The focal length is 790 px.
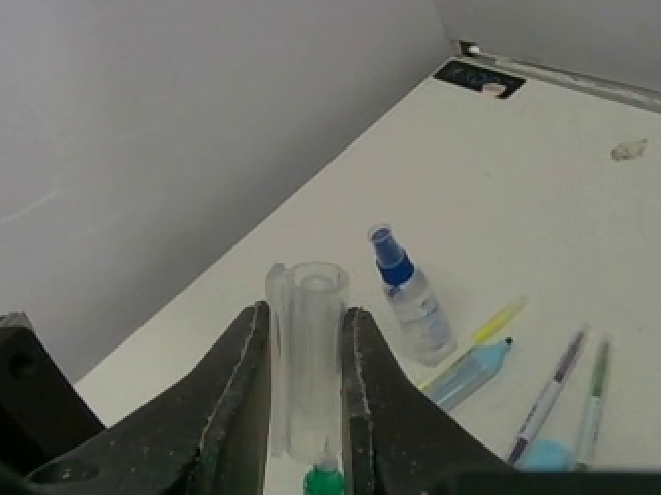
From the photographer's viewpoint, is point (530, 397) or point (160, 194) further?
point (160, 194)

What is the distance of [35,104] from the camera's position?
2.218ft

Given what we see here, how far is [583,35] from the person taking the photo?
75.1 cm

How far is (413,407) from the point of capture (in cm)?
9.7

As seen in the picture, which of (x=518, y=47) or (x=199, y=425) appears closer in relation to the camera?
(x=199, y=425)

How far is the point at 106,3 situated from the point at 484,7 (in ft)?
1.270

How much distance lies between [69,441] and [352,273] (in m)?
0.491

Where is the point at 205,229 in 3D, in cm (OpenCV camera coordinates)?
(-12.9, -1.9, 82.4)

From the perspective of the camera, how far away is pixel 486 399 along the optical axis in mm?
556

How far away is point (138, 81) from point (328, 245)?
0.229 metres

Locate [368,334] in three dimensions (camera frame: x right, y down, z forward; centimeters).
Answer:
(0.6, 1.4, 13.0)

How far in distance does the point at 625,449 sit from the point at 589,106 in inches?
13.97

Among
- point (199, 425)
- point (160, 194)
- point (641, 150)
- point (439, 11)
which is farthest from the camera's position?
point (439, 11)

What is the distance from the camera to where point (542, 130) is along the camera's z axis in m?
0.730

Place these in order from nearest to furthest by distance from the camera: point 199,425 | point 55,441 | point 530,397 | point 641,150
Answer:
point 199,425 → point 55,441 → point 530,397 → point 641,150

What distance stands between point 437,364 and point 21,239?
0.390 meters

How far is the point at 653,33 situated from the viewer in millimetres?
687

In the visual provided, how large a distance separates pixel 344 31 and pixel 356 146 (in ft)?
0.402

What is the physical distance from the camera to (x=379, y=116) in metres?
0.900

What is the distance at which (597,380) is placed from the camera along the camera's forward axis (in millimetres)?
529

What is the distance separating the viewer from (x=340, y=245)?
0.729 meters

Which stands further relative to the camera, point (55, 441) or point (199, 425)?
point (55, 441)

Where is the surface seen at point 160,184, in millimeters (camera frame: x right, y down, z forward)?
(-165, -61, 775)
